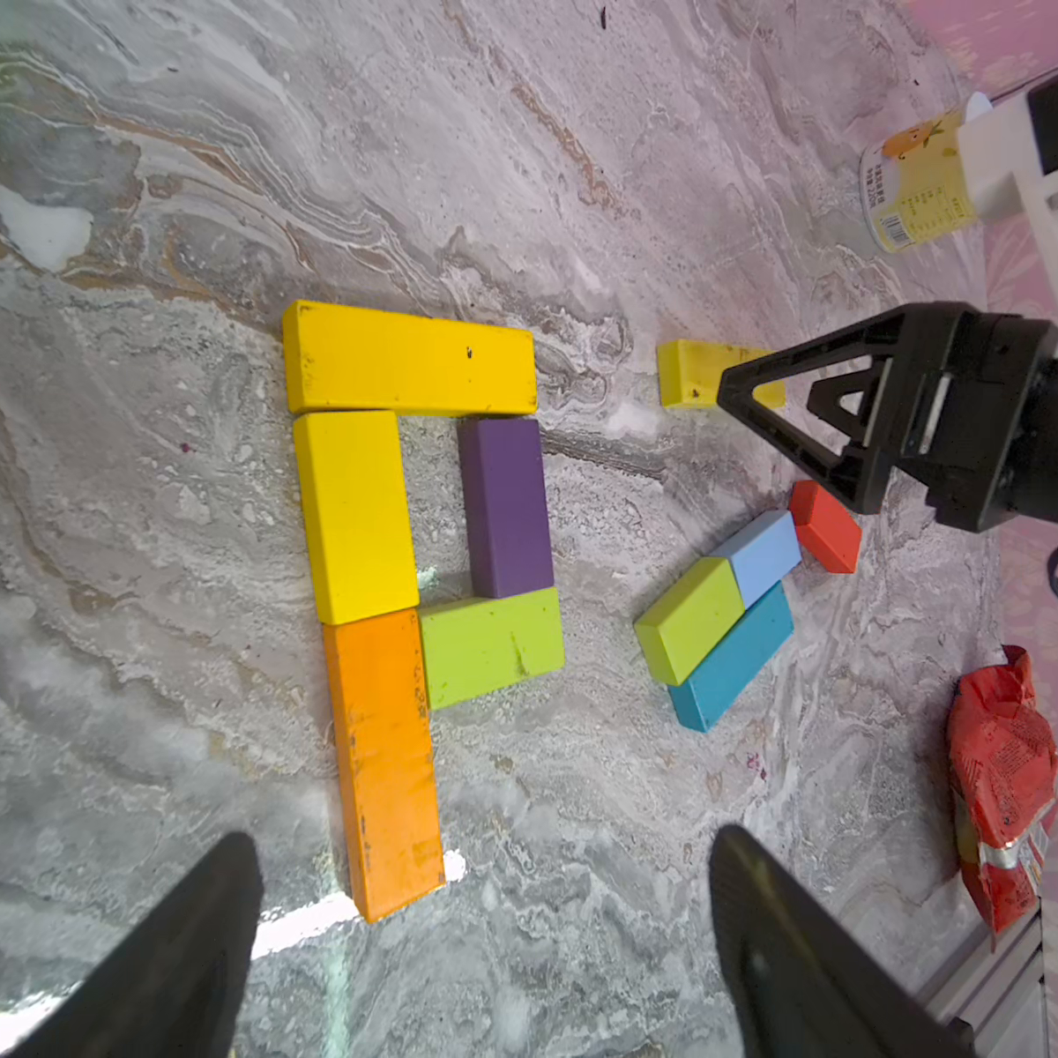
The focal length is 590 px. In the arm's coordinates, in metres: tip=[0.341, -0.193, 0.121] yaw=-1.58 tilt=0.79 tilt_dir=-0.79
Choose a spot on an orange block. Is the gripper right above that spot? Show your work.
Orange block: at (383, 747)
Going straight down, the gripper lands at: (282, 714)
Offset right in the image ~ 0.027 m
Offset up in the image ~ -0.011 m
Image right, in the arm's axes = (cos(yaw), sin(yaw)) = (cos(-1.58), sin(-1.58)) = (-0.009, -1.000)
Image up, in the arm's axes = (-sin(yaw), cos(yaw)) = (1.000, -0.009)
Move = offset right * image right + offset up * image up = 0.027 * (-0.009, -1.000) + (-0.011) * (1.000, -0.009) = (-0.011, -0.027) m
Goal = tip + move = (0.341, -0.193) + (-0.011, -0.027) = (0.330, -0.220) m
Length of the move = sqrt((-0.011)**2 + (-0.027)**2) = 0.029 m
Lined up (within 0.02 m)? 0.029 >= 0.02, so no
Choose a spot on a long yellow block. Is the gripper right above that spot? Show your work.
Long yellow block: at (366, 358)
Going straight down, the gripper lands at: (282, 714)
Offset right in the image ~ 0.019 m
Offset up in the image ~ 0.104 m
Image right, in the arm's axes = (cos(yaw), sin(yaw)) = (cos(-1.58), sin(-1.58)) = (-0.009, -1.000)
Image up, in the arm's axes = (-sin(yaw), cos(yaw)) = (1.000, -0.009)
Move = offset right * image right + offset up * image up = 0.019 * (-0.009, -1.000) + 0.104 * (1.000, -0.009) = (0.104, -0.020) m
Goal = tip + move = (0.341, -0.193) + (0.104, -0.020) = (0.445, -0.213) m
Length of the move = sqrt(0.104**2 + (-0.020)**2) = 0.106 m
Lined up (within 0.02 m)? 0.106 >= 0.02, so no
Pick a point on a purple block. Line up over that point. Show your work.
Purple block: at (502, 465)
Going straight down, the gripper lands at: (282, 714)
Offset right in the image ~ 0.072 m
Offset up in the image ~ 0.077 m
Image right, in the arm's axes = (cos(yaw), sin(yaw)) = (cos(-1.58), sin(-1.58)) = (-0.009, -1.000)
Image up, in the arm's axes = (-sin(yaw), cos(yaw)) = (1.000, -0.009)
Move = offset right * image right + offset up * image up = 0.072 * (-0.009, -1.000) + 0.077 * (1.000, -0.009) = (0.076, -0.073) m
Goal = tip + move = (0.341, -0.193) + (0.076, -0.073) = (0.417, -0.266) m
Length of the move = sqrt(0.076**2 + (-0.073)**2) = 0.105 m
Already lined up (within 0.02 m)? 0.105 >= 0.02, so no
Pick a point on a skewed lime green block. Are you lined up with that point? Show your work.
Skewed lime green block: at (489, 641)
Going straight down, the gripper lands at: (282, 714)
Offset right in the image ~ 0.067 m
Offset up in the image ~ 0.018 m
Image right, in the arm's axes = (cos(yaw), sin(yaw)) = (cos(-1.58), sin(-1.58)) = (-0.009, -1.000)
Image up, in the arm's axes = (-sin(yaw), cos(yaw)) = (1.000, -0.009)
Move = offset right * image right + offset up * image up = 0.067 * (-0.009, -1.000) + 0.018 * (1.000, -0.009) = (0.017, -0.067) m
Goal = tip + move = (0.341, -0.193) + (0.017, -0.067) = (0.358, -0.260) m
Length of the move = sqrt(0.017**2 + (-0.067)**2) = 0.069 m
Lined up (within 0.02 m)? 0.069 >= 0.02, so no
